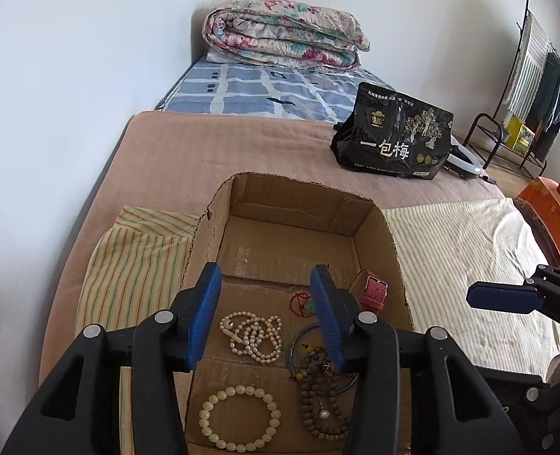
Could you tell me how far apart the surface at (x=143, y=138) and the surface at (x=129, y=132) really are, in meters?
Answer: Around 0.036 meters.
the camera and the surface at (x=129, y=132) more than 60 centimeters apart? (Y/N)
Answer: N.
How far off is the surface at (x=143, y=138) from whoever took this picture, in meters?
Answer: Around 0.361 meters.
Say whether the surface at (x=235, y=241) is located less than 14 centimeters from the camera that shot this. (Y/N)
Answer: N.
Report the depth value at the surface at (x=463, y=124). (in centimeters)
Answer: Around 173.8 centimeters.
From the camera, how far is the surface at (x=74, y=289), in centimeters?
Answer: Around 18.4 centimeters.
